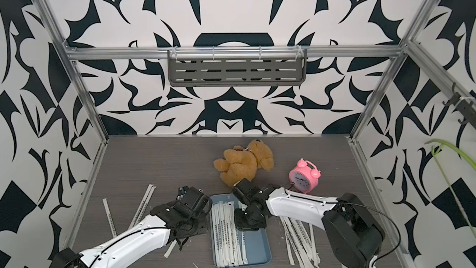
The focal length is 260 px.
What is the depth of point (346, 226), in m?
0.51
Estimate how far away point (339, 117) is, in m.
1.21
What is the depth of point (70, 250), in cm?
45.3
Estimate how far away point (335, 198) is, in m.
0.56
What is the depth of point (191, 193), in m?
0.67
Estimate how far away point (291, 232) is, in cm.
92.6
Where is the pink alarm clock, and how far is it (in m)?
(305, 173), 0.981 m
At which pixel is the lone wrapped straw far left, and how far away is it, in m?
(105, 204), 1.002 m
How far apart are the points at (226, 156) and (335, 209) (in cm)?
51.1
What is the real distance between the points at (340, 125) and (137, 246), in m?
1.08
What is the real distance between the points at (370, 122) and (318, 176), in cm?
43.8
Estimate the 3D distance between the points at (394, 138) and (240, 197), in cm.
67.4
